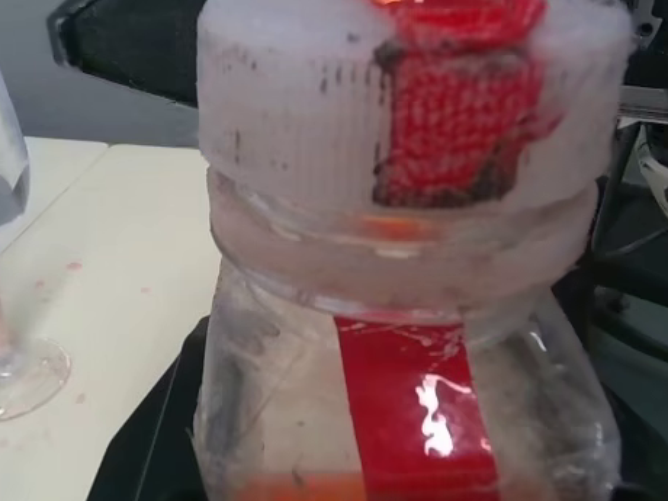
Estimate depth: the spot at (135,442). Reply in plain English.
The estimated depth of the spot at (135,442) from the camera is 2.5 inches.
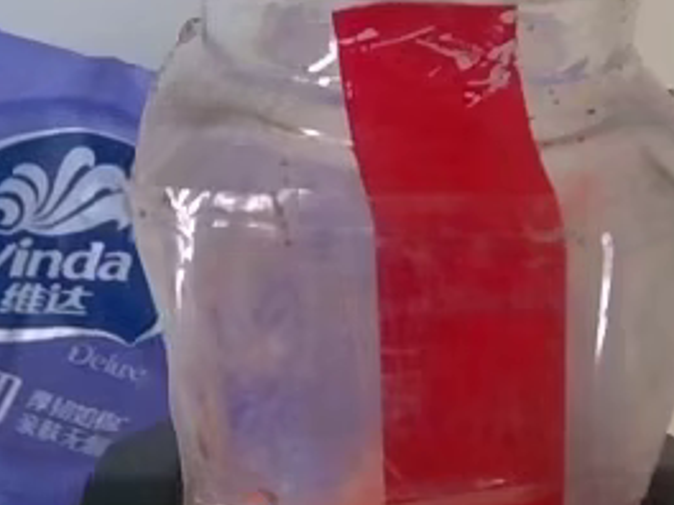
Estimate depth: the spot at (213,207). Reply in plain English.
The estimated depth of the spot at (213,207) from the camera is 2.6 inches.
